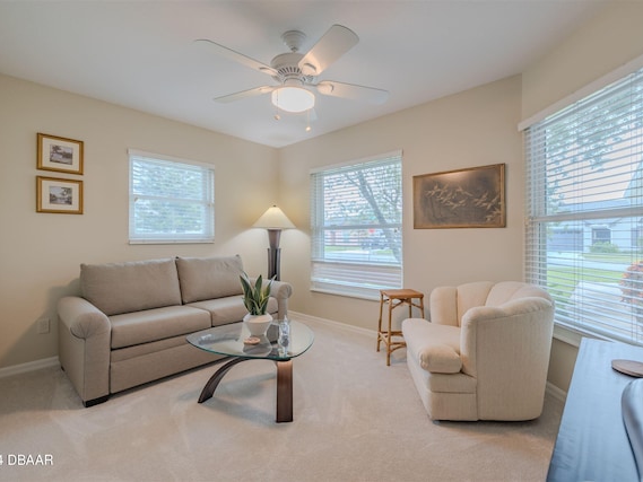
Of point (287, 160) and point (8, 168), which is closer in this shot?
point (8, 168)

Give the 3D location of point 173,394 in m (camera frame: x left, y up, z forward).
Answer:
(1.12, -1.16, 2.34)

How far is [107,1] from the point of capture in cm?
185

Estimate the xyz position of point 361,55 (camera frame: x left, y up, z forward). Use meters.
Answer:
(-0.30, 1.42, 2.36)

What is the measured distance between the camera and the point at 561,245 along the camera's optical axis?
2287mm

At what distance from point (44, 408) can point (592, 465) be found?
2972 mm

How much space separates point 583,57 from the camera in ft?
6.68

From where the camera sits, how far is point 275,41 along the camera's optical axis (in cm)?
219

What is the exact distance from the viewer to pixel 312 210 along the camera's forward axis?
4391 millimetres

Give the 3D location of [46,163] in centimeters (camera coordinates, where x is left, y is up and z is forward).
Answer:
(249, 71, 282)

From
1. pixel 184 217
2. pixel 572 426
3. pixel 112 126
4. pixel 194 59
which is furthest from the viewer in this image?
pixel 184 217

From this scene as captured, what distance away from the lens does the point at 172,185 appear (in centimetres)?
369

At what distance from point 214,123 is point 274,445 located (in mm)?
3461

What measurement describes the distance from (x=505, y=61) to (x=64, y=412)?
4116mm

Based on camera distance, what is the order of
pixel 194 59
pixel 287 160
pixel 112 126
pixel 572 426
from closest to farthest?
pixel 572 426 → pixel 194 59 → pixel 112 126 → pixel 287 160

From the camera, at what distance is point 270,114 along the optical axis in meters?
3.49

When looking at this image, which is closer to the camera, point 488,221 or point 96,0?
point 96,0

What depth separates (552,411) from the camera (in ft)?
6.81

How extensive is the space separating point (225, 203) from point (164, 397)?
2509 millimetres

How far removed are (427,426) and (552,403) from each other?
1.00 m

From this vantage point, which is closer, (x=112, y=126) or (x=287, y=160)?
(x=112, y=126)

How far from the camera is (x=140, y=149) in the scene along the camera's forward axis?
11.2ft

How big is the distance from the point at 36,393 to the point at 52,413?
0.45m
